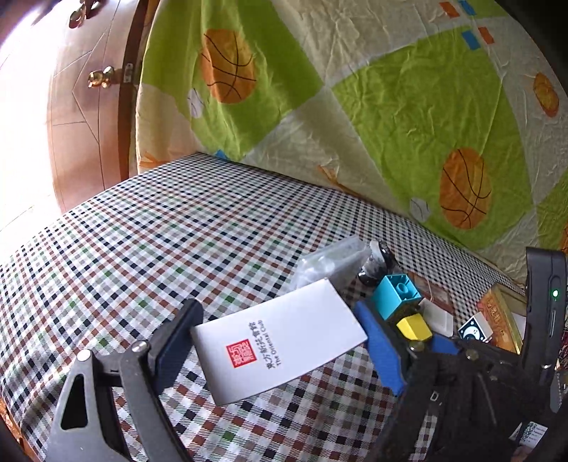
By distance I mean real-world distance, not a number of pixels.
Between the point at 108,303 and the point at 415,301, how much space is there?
0.270 m

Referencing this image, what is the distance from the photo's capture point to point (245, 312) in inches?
3.85

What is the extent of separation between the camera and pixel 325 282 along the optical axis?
0.111 m

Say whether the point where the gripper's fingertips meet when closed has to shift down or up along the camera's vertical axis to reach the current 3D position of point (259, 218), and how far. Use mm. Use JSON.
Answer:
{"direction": "up", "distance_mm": 67}

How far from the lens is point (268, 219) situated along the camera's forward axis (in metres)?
0.288

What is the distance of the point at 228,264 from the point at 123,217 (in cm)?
15.9

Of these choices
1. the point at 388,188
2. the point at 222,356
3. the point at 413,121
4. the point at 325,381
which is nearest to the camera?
the point at 222,356

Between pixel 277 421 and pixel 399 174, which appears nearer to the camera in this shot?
pixel 277 421

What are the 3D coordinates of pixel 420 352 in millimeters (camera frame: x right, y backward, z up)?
(56, -63, -43)

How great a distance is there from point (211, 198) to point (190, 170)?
12.3 centimetres

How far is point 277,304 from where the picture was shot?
0.101 metres

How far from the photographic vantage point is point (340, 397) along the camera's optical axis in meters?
0.124

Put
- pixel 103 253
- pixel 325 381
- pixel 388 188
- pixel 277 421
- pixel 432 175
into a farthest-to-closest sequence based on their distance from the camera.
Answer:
pixel 388 188 → pixel 432 175 → pixel 103 253 → pixel 325 381 → pixel 277 421

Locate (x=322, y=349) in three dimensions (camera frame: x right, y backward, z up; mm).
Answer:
(20, -87, -47)

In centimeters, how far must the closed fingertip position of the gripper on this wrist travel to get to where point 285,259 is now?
10.4

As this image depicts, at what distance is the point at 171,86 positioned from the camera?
35.6cm

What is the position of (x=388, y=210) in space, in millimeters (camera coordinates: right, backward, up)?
(234, -414, 68)

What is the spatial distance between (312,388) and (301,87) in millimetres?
421

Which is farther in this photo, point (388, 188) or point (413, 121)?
point (388, 188)

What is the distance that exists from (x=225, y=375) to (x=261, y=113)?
15.89 inches

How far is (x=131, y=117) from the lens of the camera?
0.408 m

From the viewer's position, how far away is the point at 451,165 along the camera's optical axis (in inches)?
11.16

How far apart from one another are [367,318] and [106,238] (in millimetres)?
258

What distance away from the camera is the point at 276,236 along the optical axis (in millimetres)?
261

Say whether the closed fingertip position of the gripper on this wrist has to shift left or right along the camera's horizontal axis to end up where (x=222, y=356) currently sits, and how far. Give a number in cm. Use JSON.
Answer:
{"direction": "left", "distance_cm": 2.4}

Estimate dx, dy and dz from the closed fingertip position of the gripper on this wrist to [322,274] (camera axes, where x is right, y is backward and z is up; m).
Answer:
(0.033, -0.025, 0.012)

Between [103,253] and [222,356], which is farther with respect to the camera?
[103,253]
